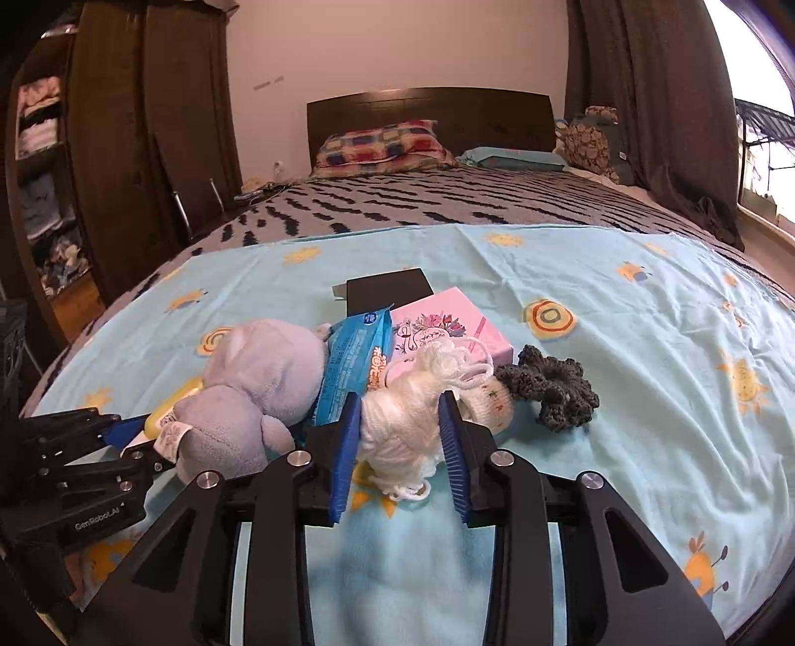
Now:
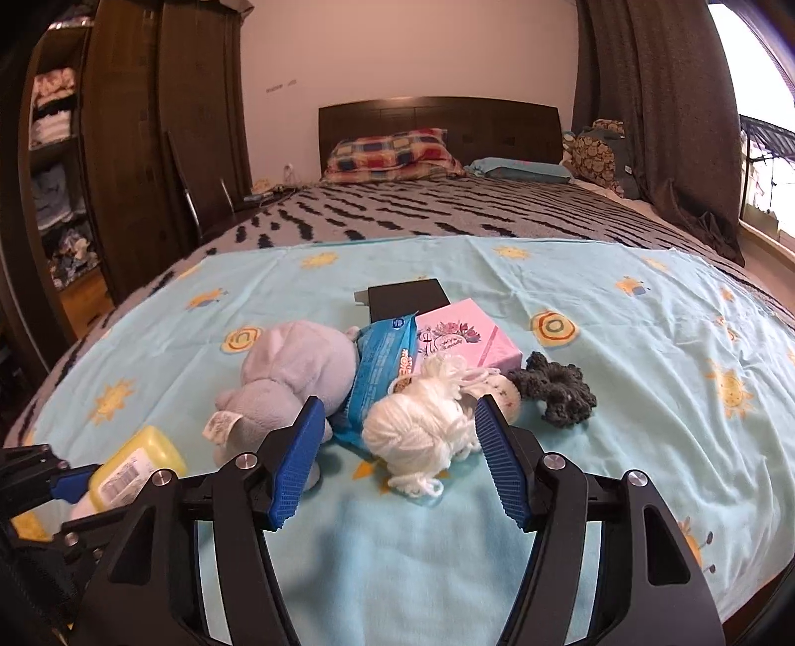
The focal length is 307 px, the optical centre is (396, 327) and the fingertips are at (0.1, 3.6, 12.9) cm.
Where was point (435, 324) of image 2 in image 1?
[415, 317]
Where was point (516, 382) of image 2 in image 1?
[505, 380]
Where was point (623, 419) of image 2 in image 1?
[631, 422]
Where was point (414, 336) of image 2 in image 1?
[389, 331]
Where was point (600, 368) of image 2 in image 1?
[603, 362]
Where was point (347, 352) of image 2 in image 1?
[313, 353]
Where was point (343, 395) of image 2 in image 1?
[309, 401]
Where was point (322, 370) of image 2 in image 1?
[283, 374]
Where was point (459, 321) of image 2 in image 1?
[442, 312]
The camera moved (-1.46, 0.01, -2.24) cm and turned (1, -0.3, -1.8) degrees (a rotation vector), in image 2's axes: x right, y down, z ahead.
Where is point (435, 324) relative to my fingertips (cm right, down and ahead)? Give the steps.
In image 1: (415, 317)
Lens distortion: small
Without the rotation = (415, 317) rotated by (-1, 0.3, 1.8) degrees = (417, 323)
Shift in x = 417 - 435 = -18 px
Pixels from centre = 417 - 396 = 21 px
Depth = (focal length · move right - pixels from centre · move ahead) / shift = (307 · (-1.46) - 21 · (-2.24)) / (-18) = (-448.22 - (-47.04)) / (-18) = -401.18 / (-18) = 22.3 cm
Right of the camera = (x - centre x) · depth / focal length = (435 - 396) · 22.3 / 307 = 2.8 cm
Down from the camera = (y - centre y) · depth / focal length = (324 - 327) · 22.3 / 307 = -0.2 cm
Offset = (right, down, depth) - fingertips = (2.8, -0.2, 22.3) - (0.1, 3.6, 12.9) = (2.7, -3.8, 9.4) cm
Between the fingers? no
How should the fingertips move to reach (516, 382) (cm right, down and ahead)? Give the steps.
In image 1: (505, 380)
Lens distortion: too large to triangulate
Depth by eye ≈ 16.3 cm
Right of the camera ≈ 6.8 cm
Down from the camera ≈ 3.2 cm
Offset = (right, down, depth) - fingertips = (6.8, 3.2, 16.3) - (0.1, 3.6, 12.9) = (6.7, -0.4, 3.4) cm
Between the fingers? no
